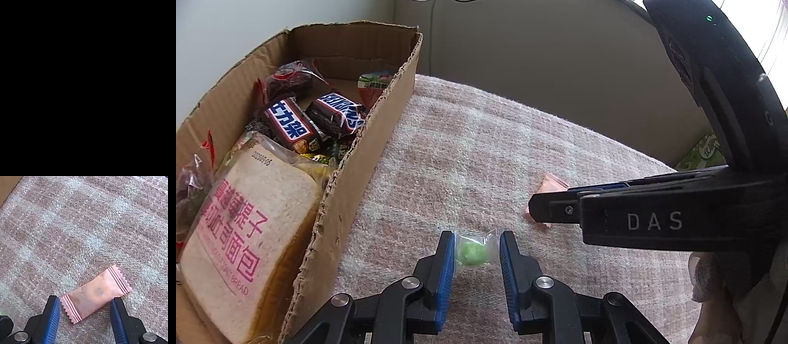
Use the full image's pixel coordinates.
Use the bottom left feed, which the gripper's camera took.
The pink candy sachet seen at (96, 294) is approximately 21 mm in width.
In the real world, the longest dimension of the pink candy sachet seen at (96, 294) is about 51 mm.
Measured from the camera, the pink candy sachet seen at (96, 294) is 133 mm away.
